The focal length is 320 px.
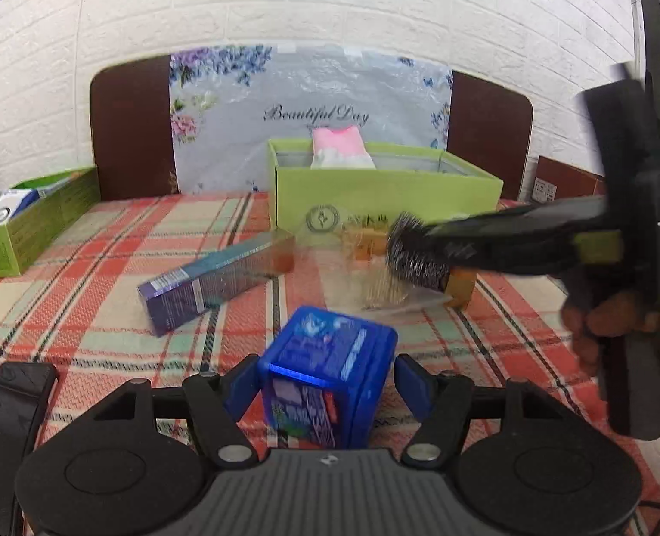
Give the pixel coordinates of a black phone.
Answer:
[13,426]

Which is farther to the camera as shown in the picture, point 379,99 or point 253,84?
point 379,99

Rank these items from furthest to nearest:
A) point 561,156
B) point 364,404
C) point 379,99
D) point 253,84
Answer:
point 561,156
point 379,99
point 253,84
point 364,404

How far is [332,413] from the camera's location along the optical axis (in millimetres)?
123

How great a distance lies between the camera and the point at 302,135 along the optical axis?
485 mm

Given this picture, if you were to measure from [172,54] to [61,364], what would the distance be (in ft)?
1.545

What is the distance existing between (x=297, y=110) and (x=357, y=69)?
0.391ft

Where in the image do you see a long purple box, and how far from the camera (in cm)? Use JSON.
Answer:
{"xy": [217, 280], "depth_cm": 23.5}

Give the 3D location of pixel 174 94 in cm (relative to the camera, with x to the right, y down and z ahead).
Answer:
(-24.4, -27.6, 40.9)

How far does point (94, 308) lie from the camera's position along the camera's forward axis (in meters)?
0.223

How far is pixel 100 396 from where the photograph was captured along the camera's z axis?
0.152 metres

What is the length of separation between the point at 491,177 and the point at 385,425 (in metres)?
0.333

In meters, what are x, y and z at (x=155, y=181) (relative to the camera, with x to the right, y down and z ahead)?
(-0.298, -0.151, 0.476)

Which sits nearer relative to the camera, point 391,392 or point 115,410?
point 115,410

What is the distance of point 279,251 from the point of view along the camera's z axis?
0.914ft

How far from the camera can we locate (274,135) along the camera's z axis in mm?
477

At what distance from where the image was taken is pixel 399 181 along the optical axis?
1.033ft

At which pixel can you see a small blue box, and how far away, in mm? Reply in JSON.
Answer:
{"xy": [328, 373], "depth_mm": 122}

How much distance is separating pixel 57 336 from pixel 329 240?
0.280 metres

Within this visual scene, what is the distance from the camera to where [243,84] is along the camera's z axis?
1.397 ft
